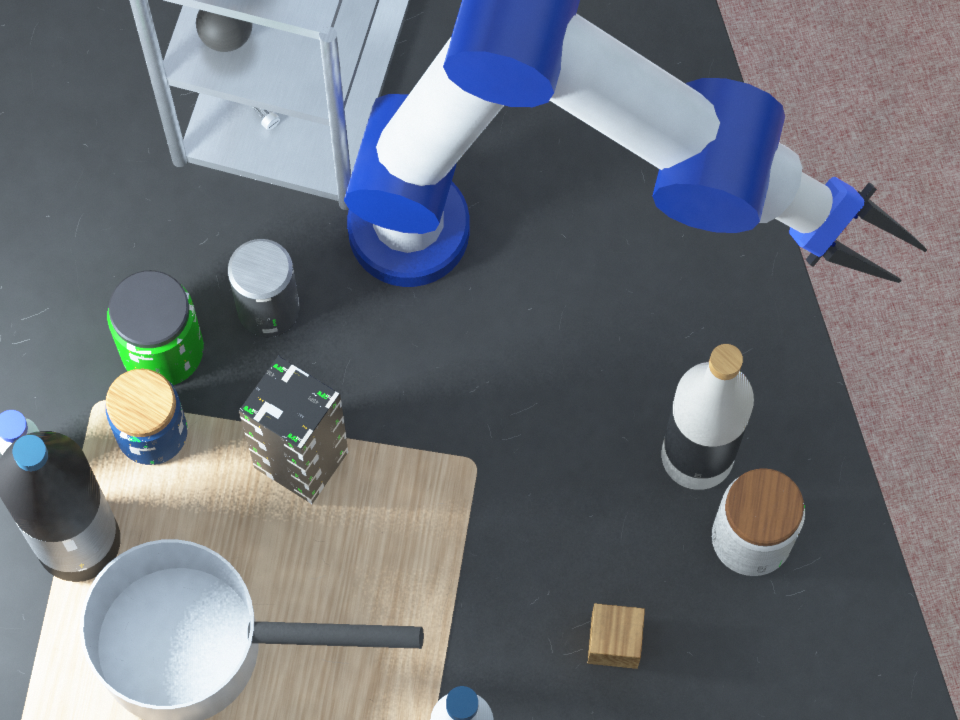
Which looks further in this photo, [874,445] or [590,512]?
[874,445]

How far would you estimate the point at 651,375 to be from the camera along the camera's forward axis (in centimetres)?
265.7

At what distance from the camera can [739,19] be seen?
3773 mm

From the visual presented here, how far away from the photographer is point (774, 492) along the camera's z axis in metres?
2.49

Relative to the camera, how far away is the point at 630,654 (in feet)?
8.22

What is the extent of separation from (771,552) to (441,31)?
709 mm

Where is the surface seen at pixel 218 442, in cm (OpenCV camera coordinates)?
(-27.3, 8.6, 262.7)

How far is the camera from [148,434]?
8.290 feet

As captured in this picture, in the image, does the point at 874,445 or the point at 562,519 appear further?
the point at 874,445

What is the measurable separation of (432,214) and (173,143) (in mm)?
338

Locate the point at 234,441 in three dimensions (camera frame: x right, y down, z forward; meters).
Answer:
(-0.256, 0.085, 2.627)

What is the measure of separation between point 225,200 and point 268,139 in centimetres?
8.1

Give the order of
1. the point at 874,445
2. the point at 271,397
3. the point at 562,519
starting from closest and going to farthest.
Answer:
the point at 271,397
the point at 562,519
the point at 874,445

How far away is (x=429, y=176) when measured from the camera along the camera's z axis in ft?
8.07

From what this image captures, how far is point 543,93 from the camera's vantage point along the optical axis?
7.144 feet

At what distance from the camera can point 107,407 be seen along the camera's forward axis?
8.295ft

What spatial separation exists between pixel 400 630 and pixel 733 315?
20.60 inches
